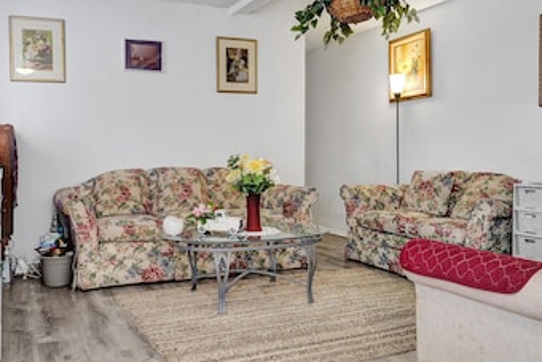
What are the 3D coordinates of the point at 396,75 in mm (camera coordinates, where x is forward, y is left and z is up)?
(5652, -1343, 1166)

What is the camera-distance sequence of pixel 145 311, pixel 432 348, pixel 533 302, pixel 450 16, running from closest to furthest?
pixel 533 302, pixel 432 348, pixel 145 311, pixel 450 16

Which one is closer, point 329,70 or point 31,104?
point 31,104

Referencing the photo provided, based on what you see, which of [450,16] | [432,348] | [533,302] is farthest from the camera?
[450,16]

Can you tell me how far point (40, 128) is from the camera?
14.4 feet

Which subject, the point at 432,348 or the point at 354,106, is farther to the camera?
the point at 354,106

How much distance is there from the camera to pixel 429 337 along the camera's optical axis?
2.35 m

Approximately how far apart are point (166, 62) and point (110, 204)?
161 centimetres

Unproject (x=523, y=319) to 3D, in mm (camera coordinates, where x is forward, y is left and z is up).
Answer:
(1937, -885, -490)

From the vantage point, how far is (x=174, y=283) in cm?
405

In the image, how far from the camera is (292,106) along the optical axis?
227 inches

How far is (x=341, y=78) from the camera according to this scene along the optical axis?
672cm

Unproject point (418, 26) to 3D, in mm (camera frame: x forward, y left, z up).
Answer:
(5528, -1552, 1671)

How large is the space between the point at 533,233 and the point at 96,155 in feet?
12.2

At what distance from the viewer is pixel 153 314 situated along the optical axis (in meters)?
3.17

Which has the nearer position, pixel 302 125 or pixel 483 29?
pixel 483 29

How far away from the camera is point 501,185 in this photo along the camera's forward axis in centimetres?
437

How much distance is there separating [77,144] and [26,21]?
4.00ft

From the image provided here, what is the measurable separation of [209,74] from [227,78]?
21cm

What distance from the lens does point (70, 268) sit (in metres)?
3.89

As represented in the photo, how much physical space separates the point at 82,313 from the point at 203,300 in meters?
0.83

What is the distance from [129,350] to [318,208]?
16.0ft

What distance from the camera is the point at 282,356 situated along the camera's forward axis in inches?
102
